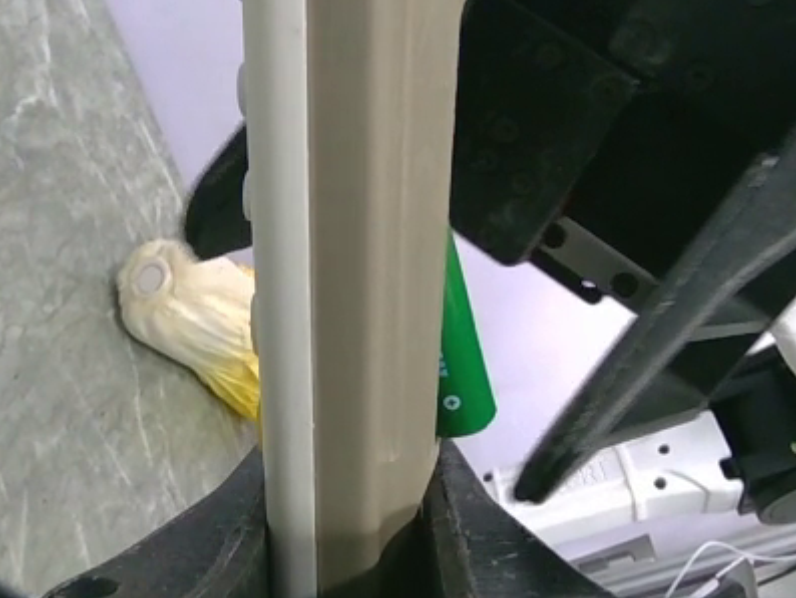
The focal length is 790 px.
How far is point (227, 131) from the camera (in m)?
0.749
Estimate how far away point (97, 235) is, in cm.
53.6
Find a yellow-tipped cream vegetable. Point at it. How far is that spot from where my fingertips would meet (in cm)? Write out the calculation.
Where the fingertips would meet: pixel (369, 447), depth: about 14.9 cm
Yellow-tipped cream vegetable: pixel (187, 308), depth: about 51.3 cm
Forward = object depth - fingertip depth = 51.3 - 14.9 = 36.4 cm
Right of the fingertips: about -13.3 cm
Down from the fingertips: about -4.8 cm
Total distance = sqrt(forward^2 + right^2 + down^2) = sqrt(36.4^2 + (-13.3)^2 + (-4.8)^2) = 39.0 cm
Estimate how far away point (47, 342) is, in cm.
43.8
